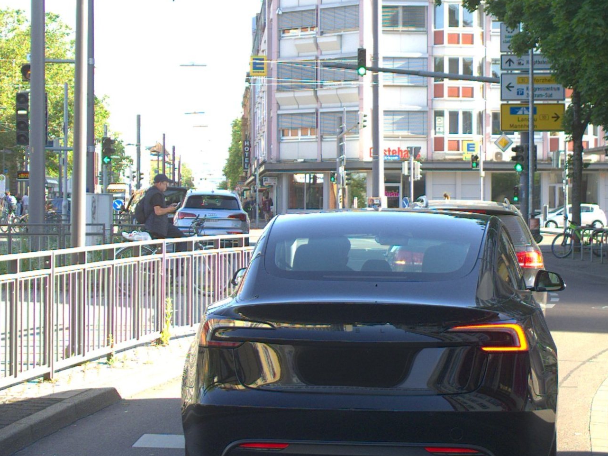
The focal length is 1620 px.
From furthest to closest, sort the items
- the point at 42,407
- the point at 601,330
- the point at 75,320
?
1. the point at 601,330
2. the point at 75,320
3. the point at 42,407

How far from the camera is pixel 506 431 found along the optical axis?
7.26 meters

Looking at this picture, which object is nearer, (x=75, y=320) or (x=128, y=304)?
(x=75, y=320)

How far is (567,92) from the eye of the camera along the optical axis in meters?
48.8

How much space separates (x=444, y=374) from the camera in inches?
284

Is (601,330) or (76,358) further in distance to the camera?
(601,330)

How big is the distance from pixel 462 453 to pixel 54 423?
3626 mm

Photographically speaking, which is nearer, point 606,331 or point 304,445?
point 304,445

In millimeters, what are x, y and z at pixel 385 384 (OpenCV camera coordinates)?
(361, 691, 7240)

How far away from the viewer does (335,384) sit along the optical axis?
723 cm

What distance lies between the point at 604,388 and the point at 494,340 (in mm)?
5861

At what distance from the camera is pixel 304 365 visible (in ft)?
23.6

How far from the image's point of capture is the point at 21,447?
9300 mm

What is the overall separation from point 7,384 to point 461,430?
4.24 metres

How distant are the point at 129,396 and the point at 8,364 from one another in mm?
1260

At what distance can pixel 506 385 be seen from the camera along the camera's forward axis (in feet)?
23.9

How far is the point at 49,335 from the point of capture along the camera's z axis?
11446mm

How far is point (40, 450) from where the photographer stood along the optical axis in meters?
9.49

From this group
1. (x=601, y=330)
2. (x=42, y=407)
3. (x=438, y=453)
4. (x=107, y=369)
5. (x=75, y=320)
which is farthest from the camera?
(x=601, y=330)

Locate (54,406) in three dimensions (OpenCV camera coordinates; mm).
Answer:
(-1662, 1182, 10822)

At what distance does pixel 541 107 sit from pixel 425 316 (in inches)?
1667

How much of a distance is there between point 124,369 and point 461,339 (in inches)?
234

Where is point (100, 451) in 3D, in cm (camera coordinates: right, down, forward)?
(-121, 131, 963)
